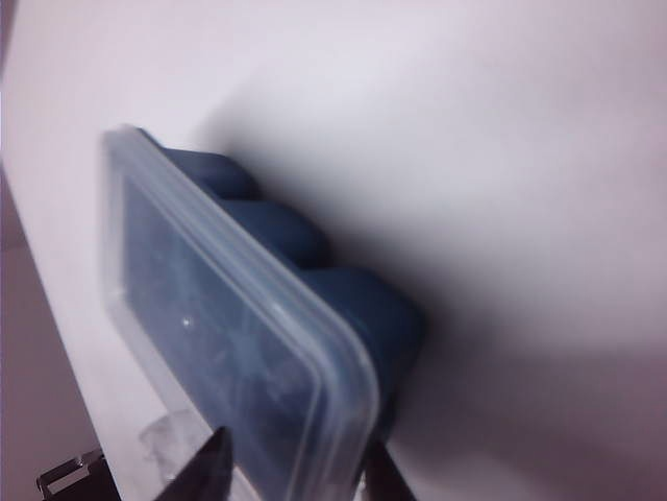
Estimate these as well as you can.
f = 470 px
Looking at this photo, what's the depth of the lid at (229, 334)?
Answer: about 0.105 m
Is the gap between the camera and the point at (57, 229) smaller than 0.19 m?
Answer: no
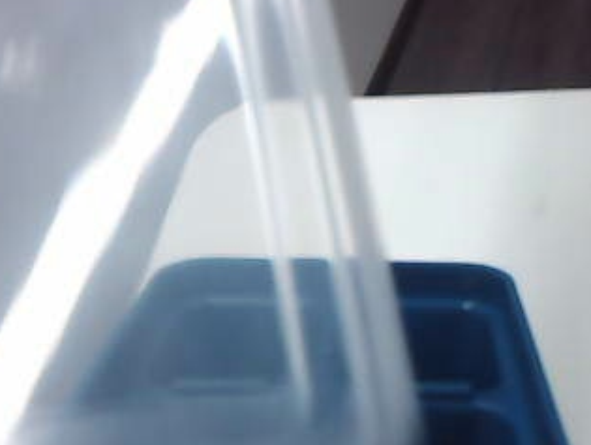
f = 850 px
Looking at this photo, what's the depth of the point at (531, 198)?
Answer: about 0.499 m
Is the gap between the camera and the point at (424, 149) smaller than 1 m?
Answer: yes
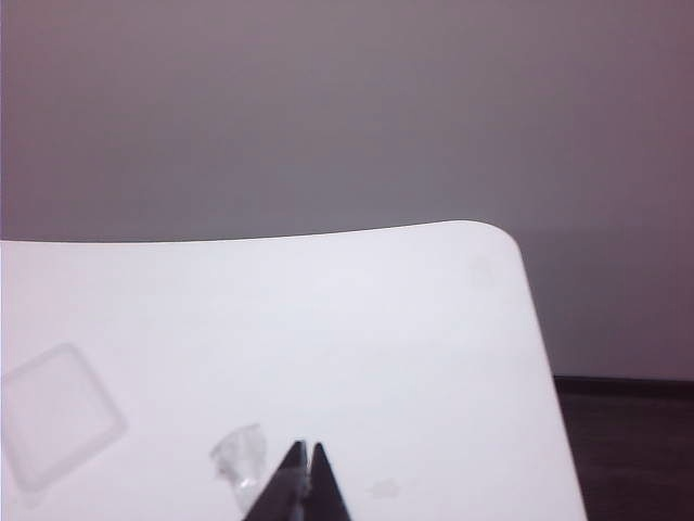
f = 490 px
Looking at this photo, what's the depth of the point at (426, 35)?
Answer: about 0.663 m
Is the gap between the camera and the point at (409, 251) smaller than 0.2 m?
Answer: no
